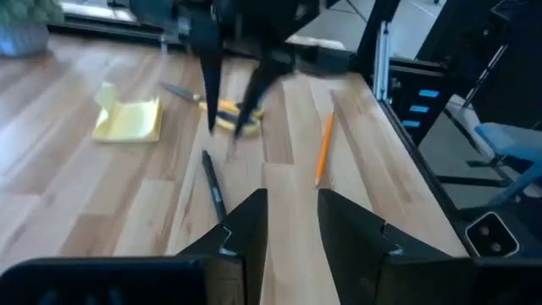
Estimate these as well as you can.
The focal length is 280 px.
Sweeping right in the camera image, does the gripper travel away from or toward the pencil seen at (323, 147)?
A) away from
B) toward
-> B)
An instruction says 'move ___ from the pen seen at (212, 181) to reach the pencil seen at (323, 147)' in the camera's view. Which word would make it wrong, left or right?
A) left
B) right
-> A)
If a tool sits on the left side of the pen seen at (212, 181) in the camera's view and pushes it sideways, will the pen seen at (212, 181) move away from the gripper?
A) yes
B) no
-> B)
